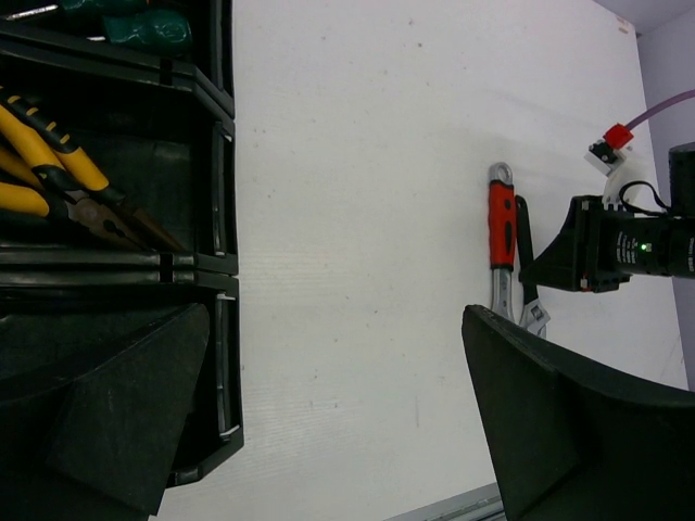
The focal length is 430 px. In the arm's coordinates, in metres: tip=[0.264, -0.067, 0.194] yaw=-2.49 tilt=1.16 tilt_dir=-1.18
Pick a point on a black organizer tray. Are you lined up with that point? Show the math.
Black organizer tray: at (223, 217)
Going straight down, the gripper lands at: (221, 331)
Offset right in the image ≈ -0.002 m
Offset up in the image ≈ 0.080 m
Image right, in the arm's axes = (cos(yaw), sin(yaw)) = (cos(-2.49), sin(-2.49)) = (-0.795, -0.606)
Image up, in the arm's axes = (-sin(yaw), cos(yaw)) = (0.606, -0.795)
Move = offset right · image right + offset up · image up = -0.002 · (-0.795, -0.606) + 0.080 · (0.606, -0.795) = (0.050, -0.062) m
New position = tip + move = (0.264, -0.067) + (0.050, -0.062) = (0.314, -0.129) m
Length of the move = √(0.050² + (-0.062)²) = 0.080 m
Lined up (within 0.02 m)? 0.080 ≥ 0.02, so no
